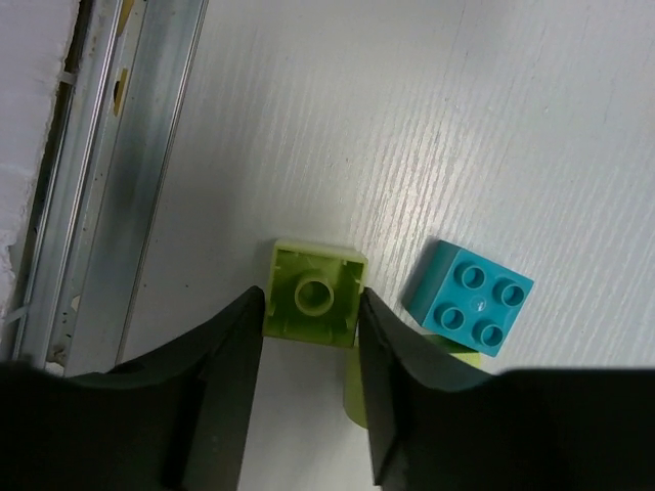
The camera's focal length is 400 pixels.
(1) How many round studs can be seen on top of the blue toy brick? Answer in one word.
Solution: Four
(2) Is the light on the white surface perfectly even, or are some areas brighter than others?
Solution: The light is uneven, with a brighter sheen on some parts of the surface and dimmer areas elsewhere.
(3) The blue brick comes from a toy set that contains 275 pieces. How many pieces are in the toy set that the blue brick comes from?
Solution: The blue brick's toy set contains 275 pieces.
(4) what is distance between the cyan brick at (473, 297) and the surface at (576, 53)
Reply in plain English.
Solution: That's roughly 101 mm.
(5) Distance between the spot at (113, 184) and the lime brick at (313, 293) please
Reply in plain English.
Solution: It's about 85 mm.
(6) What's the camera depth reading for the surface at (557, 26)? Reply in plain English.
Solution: 148 mm or so.
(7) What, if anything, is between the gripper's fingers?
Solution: A green toy brick with its hollow underside facing the camera is between the fingers.
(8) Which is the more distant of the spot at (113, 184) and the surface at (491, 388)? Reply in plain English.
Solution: The more distant is the spot at (113, 184).
